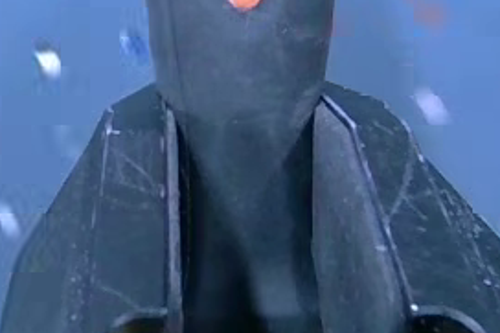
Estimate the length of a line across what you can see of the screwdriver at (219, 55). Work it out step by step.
Physical size ≈ 2.0 cm
Edge pixels: (153, 55), (328, 55)
Apparent size = 328 − 153 = 175 px
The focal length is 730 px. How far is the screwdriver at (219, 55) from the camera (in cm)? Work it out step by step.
Distance = focal length × physical size ÷ apparent size = 730 × 2.0 ÷ 175 = 8.3 cm
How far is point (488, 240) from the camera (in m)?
0.07
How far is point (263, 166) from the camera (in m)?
0.08
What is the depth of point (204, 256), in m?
0.09
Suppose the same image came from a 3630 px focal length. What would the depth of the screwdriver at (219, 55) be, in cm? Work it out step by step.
Distance = focal length × physical size ÷ apparent size = 3630 × 2.0 ÷ 175 = 41.5 cm
